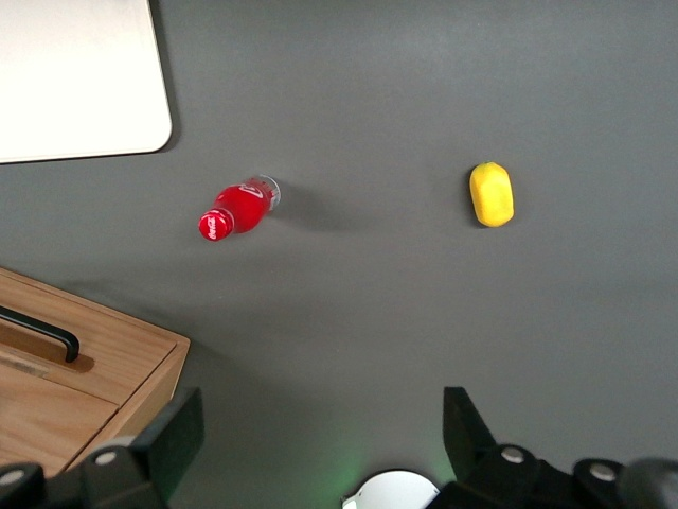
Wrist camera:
Prompt: Give me the in-plane correction for aiming the gripper at the bottle at (241, 206).
(A) right 9.5 centimetres and up 6.9 centimetres (B) right 9.5 centimetres and down 6.9 centimetres (C) left 9.5 centimetres and up 6.9 centimetres (D) left 9.5 centimetres and down 6.9 centimetres
Response: (C) left 9.5 centimetres and up 6.9 centimetres

Prompt: Tell me the along-axis distance from the gripper's tips to the bottle at (241, 206).
(A) 26.6 centimetres (B) 15.3 centimetres
Response: (A) 26.6 centimetres

